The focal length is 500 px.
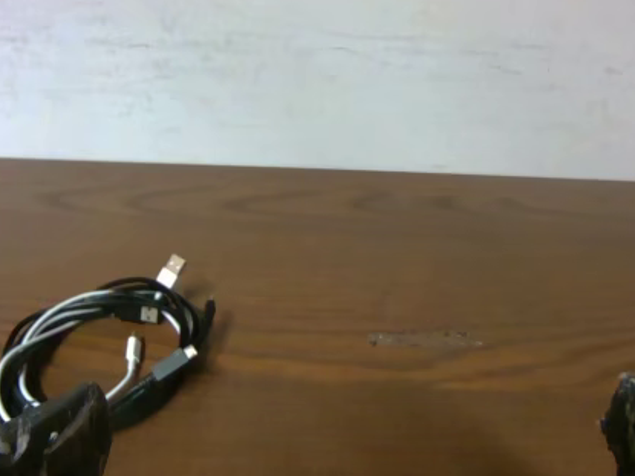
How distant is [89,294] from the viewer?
368 millimetres

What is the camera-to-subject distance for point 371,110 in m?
0.581

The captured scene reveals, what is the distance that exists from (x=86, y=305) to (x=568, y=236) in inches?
17.04

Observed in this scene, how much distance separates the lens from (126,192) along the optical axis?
0.564 metres

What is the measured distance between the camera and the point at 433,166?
0.606m

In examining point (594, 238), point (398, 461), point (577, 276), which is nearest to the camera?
point (398, 461)

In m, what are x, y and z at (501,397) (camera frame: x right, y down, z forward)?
(0.118, 0.102, 0.307)

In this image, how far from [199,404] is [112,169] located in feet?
1.316

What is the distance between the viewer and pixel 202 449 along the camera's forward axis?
0.281 metres

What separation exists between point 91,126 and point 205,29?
0.621 feet

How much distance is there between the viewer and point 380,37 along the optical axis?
54.1 cm

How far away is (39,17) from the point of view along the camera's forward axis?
1.851ft

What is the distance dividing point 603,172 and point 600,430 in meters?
0.409

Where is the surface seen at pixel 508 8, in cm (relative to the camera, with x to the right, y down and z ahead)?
(20.2, -24.2, 51.5)

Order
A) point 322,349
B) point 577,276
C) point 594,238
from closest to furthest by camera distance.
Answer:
1. point 322,349
2. point 577,276
3. point 594,238

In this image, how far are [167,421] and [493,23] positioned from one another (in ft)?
1.615

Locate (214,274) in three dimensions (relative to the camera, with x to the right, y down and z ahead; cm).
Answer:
(-8.6, 3.1, 42.8)

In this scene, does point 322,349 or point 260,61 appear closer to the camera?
point 322,349

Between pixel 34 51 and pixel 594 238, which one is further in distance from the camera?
pixel 34 51

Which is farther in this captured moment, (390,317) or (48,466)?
(390,317)

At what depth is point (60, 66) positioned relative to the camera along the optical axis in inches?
23.15

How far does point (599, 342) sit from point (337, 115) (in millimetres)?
372

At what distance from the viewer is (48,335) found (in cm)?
34.3
